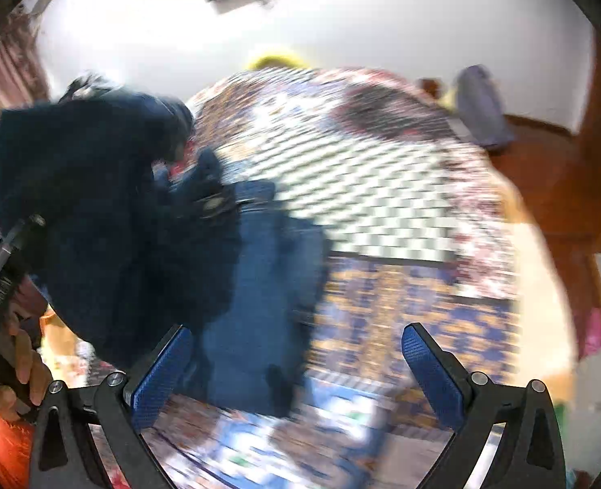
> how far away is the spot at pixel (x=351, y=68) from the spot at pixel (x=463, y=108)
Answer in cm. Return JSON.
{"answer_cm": 85.9}
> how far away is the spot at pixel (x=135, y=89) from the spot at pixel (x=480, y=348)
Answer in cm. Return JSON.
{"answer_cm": 206.6}
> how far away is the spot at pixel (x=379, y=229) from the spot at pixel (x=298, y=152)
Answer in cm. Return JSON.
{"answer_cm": 16.4}
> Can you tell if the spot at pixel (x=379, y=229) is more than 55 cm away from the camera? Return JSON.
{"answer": false}
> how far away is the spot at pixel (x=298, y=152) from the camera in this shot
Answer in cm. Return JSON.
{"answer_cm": 34.1}
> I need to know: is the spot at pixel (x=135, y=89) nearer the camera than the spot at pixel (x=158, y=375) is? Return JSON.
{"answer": false}
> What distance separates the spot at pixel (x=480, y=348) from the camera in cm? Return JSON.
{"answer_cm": 16.4}
